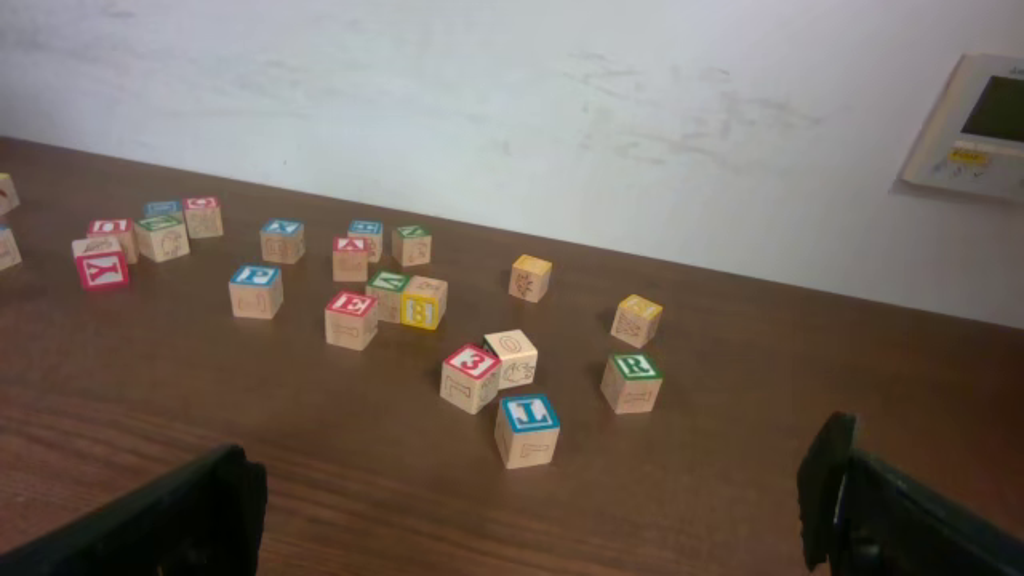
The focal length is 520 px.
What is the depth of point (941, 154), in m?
0.515
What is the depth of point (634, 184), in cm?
58.7
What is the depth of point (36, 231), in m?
0.480
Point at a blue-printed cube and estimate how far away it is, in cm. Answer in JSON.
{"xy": [253, 287], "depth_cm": 39.6}
